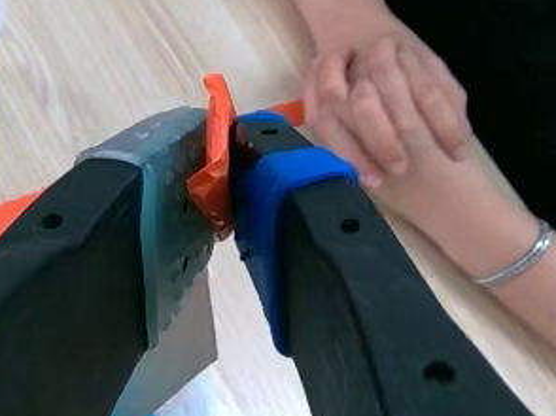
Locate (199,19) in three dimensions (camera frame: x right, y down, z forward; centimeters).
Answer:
(-5.8, -13.9, 53.8)

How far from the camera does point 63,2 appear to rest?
49.3 cm

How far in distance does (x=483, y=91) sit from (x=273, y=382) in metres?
0.343

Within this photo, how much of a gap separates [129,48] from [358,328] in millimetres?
457

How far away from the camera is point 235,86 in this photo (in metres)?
0.527

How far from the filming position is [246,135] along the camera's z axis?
11.8cm

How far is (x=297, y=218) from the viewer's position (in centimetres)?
9.6

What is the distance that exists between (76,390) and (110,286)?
0.013 m

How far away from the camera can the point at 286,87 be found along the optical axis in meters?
0.547

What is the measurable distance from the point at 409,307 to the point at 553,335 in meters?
0.492

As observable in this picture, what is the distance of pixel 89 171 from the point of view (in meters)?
0.102

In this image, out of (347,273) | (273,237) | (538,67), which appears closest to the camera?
(347,273)

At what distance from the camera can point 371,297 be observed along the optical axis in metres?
0.078

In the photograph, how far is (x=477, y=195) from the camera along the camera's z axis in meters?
0.498

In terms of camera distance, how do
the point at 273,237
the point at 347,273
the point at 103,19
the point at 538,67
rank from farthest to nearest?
the point at 538,67, the point at 103,19, the point at 273,237, the point at 347,273

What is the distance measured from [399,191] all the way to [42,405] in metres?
0.434

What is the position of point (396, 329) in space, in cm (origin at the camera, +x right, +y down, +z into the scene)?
(1.2, 1.2, 7.4)

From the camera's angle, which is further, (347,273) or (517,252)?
(517,252)

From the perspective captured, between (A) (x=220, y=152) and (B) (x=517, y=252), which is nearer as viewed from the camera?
(A) (x=220, y=152)

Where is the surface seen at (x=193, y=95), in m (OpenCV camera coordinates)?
(-0.058, -0.078, 0.507)

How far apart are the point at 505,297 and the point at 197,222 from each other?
437 mm

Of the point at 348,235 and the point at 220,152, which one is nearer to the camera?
the point at 348,235

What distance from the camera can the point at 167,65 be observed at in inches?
20.02
